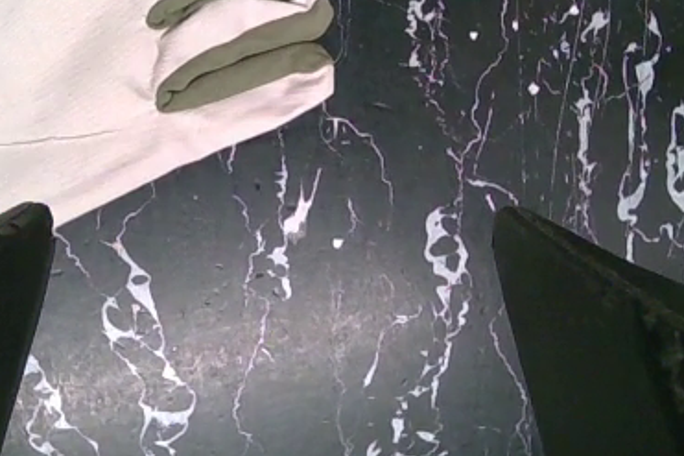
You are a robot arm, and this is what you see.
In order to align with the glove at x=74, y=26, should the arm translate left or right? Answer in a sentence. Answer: To center on the glove at x=74, y=26, the arm must translate left.
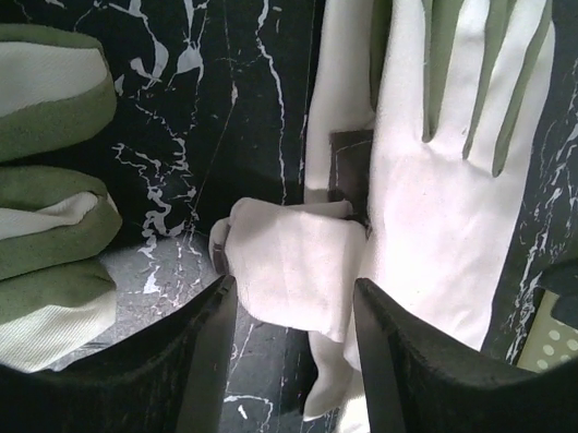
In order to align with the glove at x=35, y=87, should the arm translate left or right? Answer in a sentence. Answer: To center on the glove at x=35, y=87, the arm must translate left.
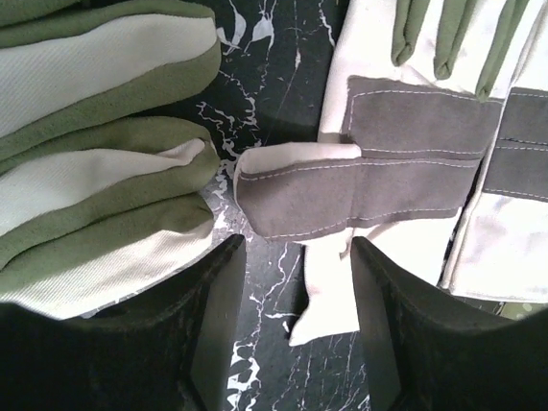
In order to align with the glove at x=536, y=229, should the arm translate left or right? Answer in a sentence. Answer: To center on the glove at x=536, y=229, the arm must translate right.
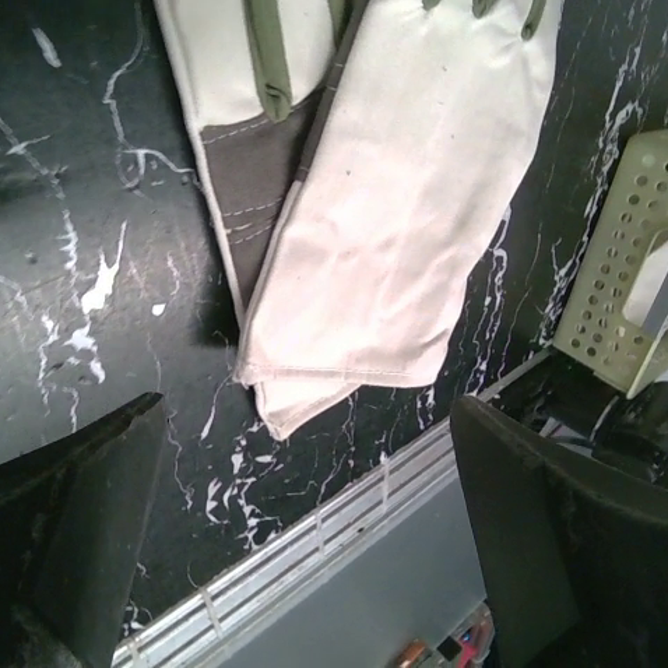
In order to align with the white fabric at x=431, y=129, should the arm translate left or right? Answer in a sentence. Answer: To center on the white fabric at x=431, y=129, the arm must translate right.
